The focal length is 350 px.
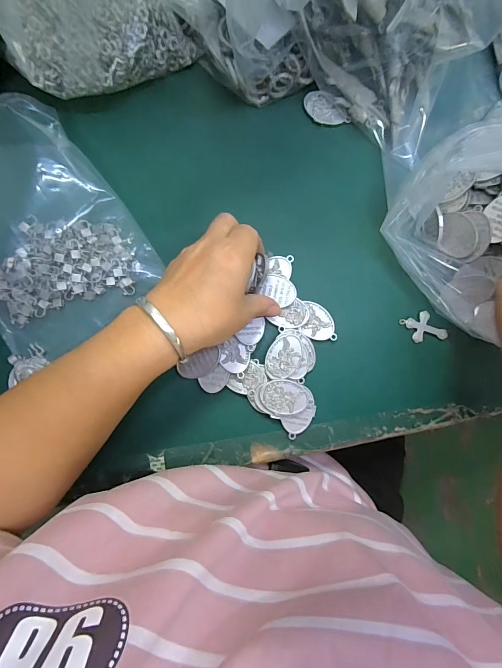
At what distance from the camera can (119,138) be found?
1.039 feet

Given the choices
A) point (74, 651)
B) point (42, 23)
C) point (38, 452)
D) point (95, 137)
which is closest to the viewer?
point (74, 651)

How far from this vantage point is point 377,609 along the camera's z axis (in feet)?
0.544

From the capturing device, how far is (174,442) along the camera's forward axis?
0.304 metres

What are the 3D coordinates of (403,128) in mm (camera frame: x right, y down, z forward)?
(144, -195, 327)

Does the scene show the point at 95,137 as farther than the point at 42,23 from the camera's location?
Yes

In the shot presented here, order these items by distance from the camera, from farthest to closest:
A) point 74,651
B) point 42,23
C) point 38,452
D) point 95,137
point 95,137 → point 42,23 → point 38,452 → point 74,651

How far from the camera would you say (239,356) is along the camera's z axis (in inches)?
11.89

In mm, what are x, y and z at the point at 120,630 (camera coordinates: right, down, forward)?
(-52, 117, 137)

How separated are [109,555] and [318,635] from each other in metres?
0.106

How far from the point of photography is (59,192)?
289mm

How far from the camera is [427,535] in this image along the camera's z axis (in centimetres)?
82.9

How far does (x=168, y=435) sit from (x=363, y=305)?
0.212 meters

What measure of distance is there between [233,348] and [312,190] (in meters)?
0.167

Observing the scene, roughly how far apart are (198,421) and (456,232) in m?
0.279

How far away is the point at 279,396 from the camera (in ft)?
0.974

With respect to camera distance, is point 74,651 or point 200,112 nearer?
point 74,651

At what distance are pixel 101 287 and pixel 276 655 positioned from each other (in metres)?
0.275

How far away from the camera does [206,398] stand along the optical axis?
0.304 metres

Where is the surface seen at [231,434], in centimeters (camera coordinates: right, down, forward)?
(-1.7, 8.9, 30.6)

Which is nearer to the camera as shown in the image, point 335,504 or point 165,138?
point 335,504

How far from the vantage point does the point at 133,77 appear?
0.297 metres

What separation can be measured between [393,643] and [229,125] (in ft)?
1.255
